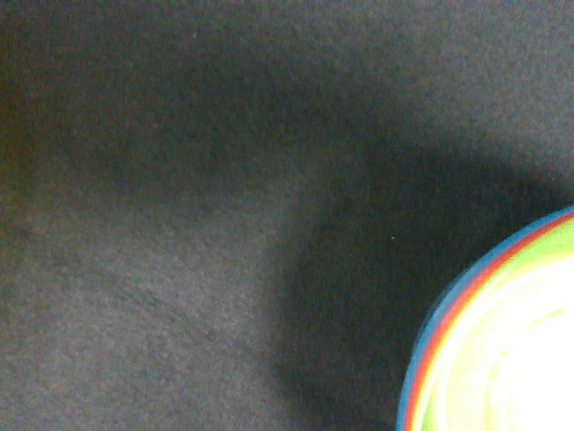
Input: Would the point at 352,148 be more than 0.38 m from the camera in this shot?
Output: no
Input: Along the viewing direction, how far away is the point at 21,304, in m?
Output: 0.176
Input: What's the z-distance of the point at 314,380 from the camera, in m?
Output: 0.173
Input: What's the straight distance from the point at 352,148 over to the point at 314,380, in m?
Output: 0.074
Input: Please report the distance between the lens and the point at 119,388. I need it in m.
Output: 0.175
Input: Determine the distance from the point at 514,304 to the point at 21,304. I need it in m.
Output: 0.150
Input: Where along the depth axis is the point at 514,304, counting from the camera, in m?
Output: 0.154
